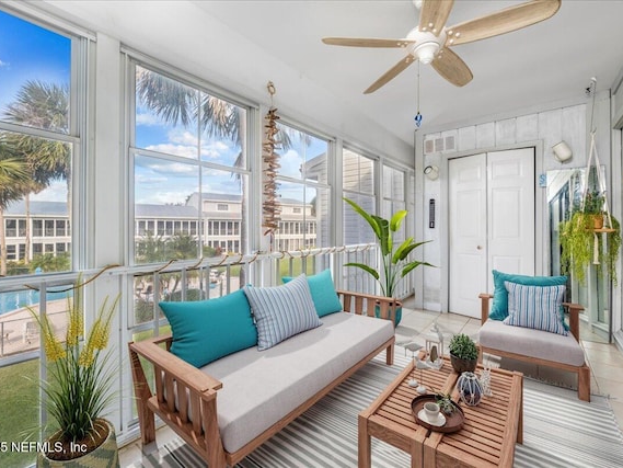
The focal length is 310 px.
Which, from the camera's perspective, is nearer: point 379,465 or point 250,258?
point 379,465

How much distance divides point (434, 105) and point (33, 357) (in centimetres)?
446

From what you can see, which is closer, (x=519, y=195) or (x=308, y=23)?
(x=308, y=23)

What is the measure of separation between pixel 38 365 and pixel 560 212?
4982 millimetres

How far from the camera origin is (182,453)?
1780mm

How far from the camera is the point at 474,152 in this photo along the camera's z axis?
4.28 metres

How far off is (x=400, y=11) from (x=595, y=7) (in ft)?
4.51

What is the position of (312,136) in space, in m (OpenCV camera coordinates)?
(0.01, -1.12, 3.55)

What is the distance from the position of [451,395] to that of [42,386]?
2.15 meters

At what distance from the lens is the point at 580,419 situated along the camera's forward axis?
79.0 inches

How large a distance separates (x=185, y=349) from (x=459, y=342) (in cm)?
157

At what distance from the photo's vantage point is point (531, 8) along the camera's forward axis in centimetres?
153

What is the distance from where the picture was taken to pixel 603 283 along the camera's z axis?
134 inches

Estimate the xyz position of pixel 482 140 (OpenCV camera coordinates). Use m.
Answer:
(2.37, -1.29, 4.24)

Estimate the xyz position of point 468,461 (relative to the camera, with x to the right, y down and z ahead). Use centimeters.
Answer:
(59, 85, 114)

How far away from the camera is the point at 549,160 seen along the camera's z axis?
3.76m

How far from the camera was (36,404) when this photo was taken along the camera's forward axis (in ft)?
5.61

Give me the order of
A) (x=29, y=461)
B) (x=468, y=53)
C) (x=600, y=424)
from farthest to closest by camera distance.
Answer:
(x=468, y=53) → (x=600, y=424) → (x=29, y=461)

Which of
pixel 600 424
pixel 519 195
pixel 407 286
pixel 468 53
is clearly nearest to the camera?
pixel 600 424

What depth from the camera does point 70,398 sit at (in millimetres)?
1406

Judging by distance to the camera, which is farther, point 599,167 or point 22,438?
point 599,167

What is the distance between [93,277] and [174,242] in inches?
22.7

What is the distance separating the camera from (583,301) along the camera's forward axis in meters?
3.57
